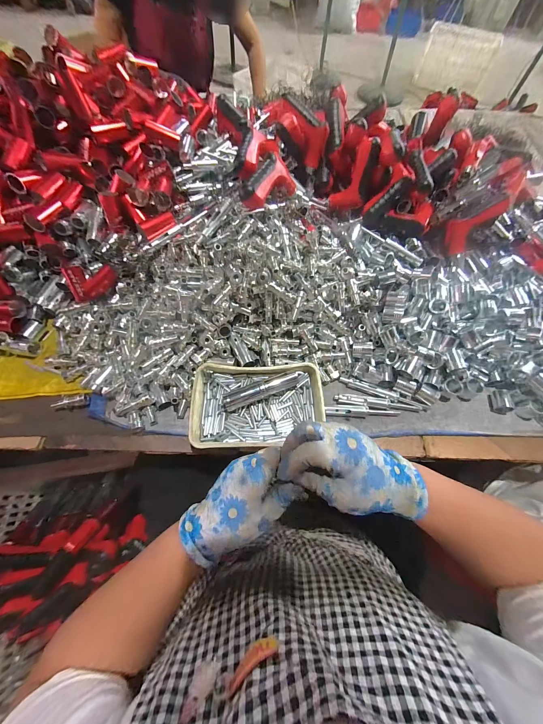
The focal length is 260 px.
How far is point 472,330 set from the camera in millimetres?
451

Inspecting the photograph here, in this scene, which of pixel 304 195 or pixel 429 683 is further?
pixel 304 195

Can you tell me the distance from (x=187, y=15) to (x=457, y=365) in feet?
4.927

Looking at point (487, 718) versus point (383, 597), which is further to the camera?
point (383, 597)

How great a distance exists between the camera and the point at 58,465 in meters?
0.797

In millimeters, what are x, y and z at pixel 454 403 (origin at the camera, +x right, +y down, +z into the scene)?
(332, 76, 467)

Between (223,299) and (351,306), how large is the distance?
230mm

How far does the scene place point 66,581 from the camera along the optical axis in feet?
1.663

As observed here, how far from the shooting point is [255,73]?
113.0 centimetres

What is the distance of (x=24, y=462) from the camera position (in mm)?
724

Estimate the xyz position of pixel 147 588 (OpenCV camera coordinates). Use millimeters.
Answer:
(-135, 246, 281)

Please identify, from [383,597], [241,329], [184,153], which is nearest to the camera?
[383,597]

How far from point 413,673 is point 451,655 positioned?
50 millimetres

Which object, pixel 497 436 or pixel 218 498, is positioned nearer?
pixel 218 498

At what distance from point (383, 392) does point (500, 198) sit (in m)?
0.474

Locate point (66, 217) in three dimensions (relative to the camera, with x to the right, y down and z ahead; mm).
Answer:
(-379, -266, 476)

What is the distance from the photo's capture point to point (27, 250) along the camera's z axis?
0.478 m

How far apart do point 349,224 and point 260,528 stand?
0.591 metres

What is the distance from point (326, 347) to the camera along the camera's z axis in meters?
0.465

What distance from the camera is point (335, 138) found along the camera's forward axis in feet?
1.764

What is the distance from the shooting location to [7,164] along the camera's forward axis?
45.1 centimetres

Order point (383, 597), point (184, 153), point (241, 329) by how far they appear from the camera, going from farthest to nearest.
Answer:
point (184, 153) → point (241, 329) → point (383, 597)

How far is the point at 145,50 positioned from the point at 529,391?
1642 millimetres
